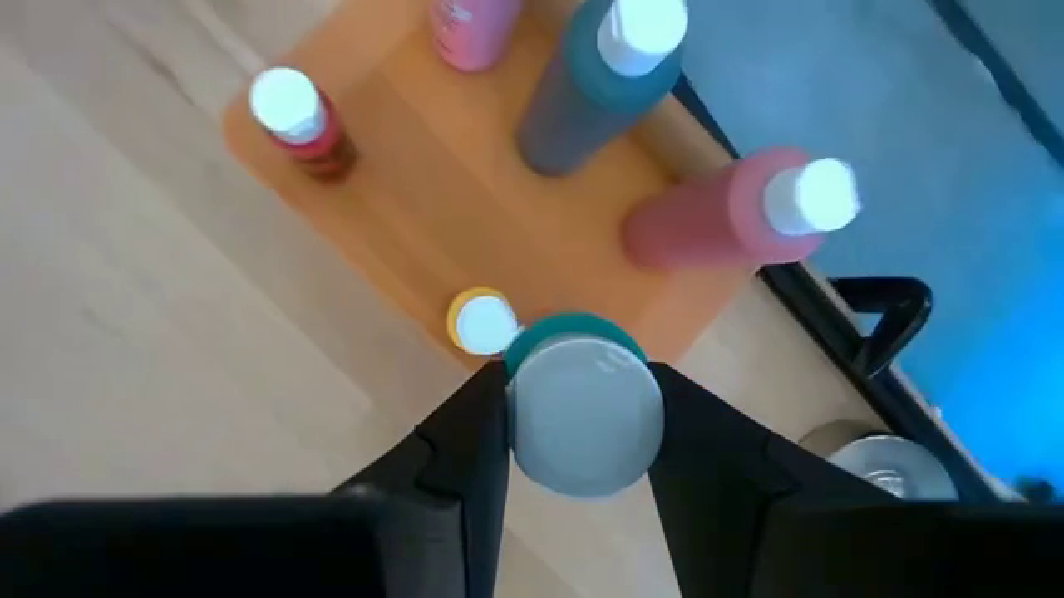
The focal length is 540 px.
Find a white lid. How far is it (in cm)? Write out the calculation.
Pixel: (625, 39)
Endpoints: (597, 39), (682, 39)
Apparent size = 682 - 597 = 85 px
Real size ≈ 3.1 cm
Distance from the camera = focal length × real size / apparent size = 540 × 3.1 / 85 = 19.7 cm
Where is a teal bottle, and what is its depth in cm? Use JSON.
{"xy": [610, 73], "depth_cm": 21.0}
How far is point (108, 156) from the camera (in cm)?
30.4
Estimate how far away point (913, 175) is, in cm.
137.4
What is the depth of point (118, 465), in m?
0.307
